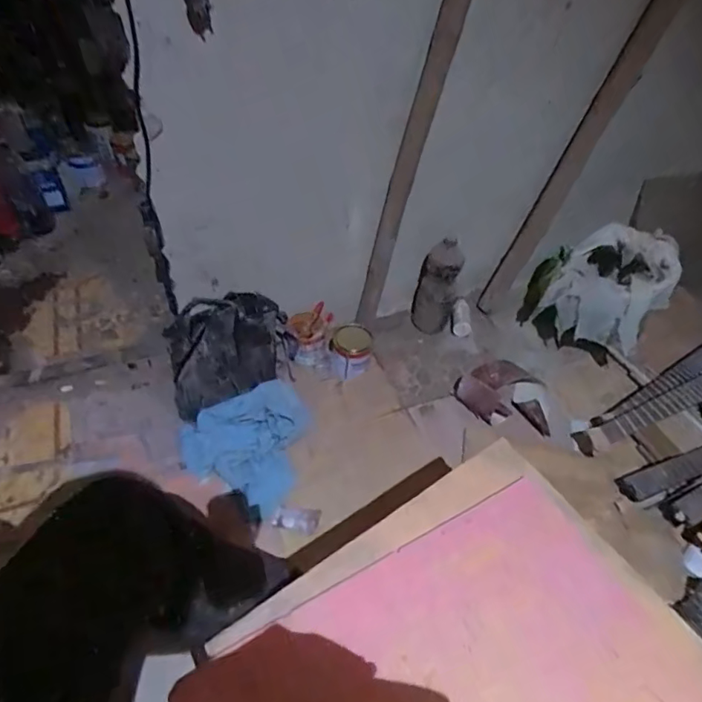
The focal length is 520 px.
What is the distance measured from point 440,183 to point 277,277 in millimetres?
522

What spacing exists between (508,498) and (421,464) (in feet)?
1.697

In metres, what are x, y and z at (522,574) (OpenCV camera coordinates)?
(0.221, 0.288, 0.667)

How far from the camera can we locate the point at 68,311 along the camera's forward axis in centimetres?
148.2

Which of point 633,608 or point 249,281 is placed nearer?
point 633,608

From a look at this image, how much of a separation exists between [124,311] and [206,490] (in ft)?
2.062

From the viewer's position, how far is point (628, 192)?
1562 millimetres

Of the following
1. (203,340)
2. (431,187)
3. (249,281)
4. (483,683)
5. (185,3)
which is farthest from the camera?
(249,281)

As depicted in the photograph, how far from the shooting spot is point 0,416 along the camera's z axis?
1.224 m

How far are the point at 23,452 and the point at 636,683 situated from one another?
4.019 feet

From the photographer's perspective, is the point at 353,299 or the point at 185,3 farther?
the point at 353,299

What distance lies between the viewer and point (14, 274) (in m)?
1.593

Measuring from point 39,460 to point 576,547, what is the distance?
1116 mm

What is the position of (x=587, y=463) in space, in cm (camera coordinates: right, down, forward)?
(57.9, 27.6, 126.4)

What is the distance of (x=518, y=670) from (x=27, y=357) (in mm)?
1395

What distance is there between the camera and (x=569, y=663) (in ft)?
1.980

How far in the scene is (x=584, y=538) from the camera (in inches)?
27.75

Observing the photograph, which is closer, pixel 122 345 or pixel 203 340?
pixel 203 340

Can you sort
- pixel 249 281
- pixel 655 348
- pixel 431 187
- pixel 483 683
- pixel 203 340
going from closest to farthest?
pixel 483 683 < pixel 203 340 < pixel 431 187 < pixel 249 281 < pixel 655 348

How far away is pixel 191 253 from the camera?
1344 mm

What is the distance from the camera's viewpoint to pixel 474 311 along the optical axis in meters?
1.606

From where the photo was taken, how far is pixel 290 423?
1.226 metres

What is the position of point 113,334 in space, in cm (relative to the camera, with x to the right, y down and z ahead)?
(-67.6, -4.7, 147.6)
